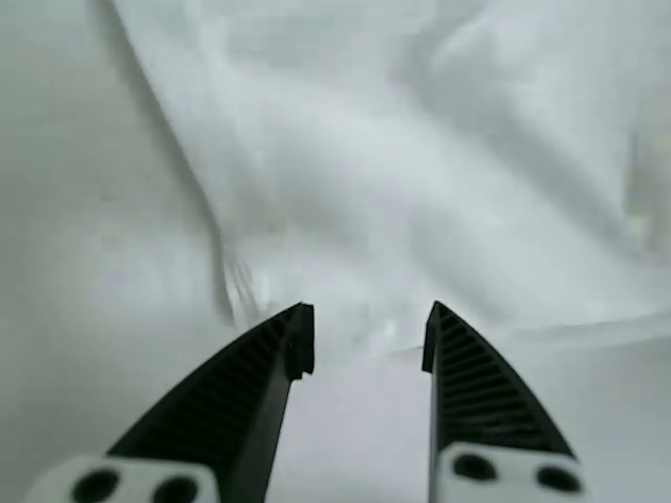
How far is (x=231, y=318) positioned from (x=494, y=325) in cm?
9.4

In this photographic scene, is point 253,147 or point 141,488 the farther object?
point 253,147

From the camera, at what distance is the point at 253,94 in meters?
0.136

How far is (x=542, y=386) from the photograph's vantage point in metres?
0.181

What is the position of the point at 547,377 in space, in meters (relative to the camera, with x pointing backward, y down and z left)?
(-0.179, 0.048, -0.080)

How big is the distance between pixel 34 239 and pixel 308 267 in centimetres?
8.6

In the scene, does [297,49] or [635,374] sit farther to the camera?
[635,374]

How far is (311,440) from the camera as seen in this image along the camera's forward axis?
0.624 feet

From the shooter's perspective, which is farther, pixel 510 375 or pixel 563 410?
pixel 563 410

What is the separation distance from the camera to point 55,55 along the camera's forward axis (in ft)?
0.413

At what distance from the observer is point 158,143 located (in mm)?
137

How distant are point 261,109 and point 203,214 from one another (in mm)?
36

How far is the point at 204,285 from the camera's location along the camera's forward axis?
157 millimetres

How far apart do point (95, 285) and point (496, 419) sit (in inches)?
5.12

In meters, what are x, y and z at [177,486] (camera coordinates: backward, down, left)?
(-0.072, 0.036, 0.024)

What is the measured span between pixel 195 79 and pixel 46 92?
0.040m

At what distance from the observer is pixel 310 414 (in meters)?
0.184

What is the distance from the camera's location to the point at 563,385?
181 mm

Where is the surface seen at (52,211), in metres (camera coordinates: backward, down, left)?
(-0.145, -0.012, 0.086)

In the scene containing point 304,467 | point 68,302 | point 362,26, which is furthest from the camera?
point 304,467

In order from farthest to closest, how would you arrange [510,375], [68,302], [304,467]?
1. [304,467]
2. [68,302]
3. [510,375]

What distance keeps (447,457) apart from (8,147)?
0.141m

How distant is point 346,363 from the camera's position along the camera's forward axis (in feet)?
0.576
